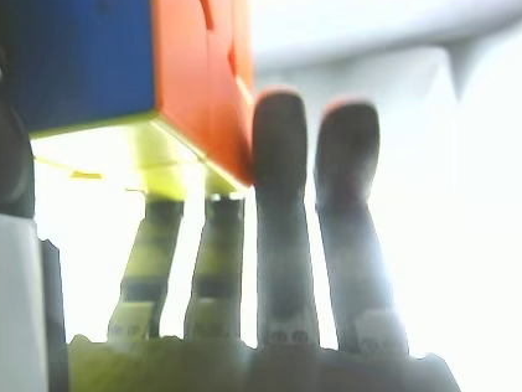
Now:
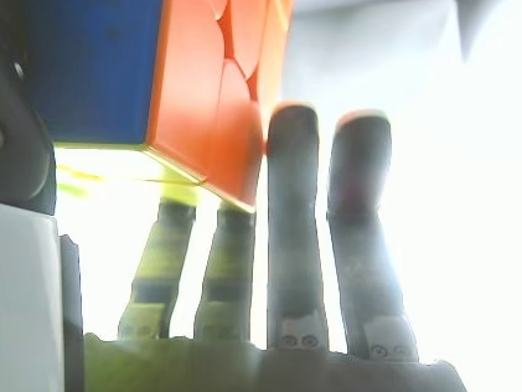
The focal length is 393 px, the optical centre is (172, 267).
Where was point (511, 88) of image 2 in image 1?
[505, 129]
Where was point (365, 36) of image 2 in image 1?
[363, 85]
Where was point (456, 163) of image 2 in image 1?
[457, 200]
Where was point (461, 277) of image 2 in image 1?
[470, 309]
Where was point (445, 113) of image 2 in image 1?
[443, 153]
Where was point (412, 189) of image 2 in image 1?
[416, 225]
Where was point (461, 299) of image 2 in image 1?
[471, 330]
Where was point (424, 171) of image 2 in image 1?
[427, 209]
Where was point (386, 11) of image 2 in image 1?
[381, 61]
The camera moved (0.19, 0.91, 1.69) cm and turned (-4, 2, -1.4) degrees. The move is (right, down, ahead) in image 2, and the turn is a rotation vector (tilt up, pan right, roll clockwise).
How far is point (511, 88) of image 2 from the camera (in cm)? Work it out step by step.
In image 1: (505, 129)
Lens distortion: too large to triangulate
Estimated depth: about 25.6 cm
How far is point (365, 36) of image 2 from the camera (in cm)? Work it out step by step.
In image 1: (363, 85)
Lens distortion: too large to triangulate
Estimated depth: about 28.8 cm
